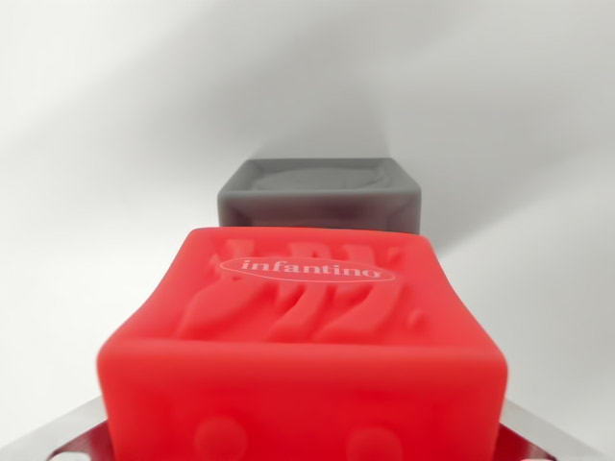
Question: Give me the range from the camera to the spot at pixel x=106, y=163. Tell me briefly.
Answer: The distance from the camera to the spot at pixel x=106, y=163 is 180 millimeters.

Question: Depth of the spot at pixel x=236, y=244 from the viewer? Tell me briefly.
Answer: The estimated depth of the spot at pixel x=236, y=244 from the camera is 97 millimeters.

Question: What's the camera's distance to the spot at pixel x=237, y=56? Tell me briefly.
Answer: From the viewpoint of this photo, the spot at pixel x=237, y=56 is 167 millimeters away.

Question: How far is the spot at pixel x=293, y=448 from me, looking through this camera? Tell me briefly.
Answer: The estimated depth of the spot at pixel x=293, y=448 from the camera is 70 millimeters.

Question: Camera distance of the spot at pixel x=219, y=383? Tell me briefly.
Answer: The estimated depth of the spot at pixel x=219, y=383 from the camera is 67 millimeters.

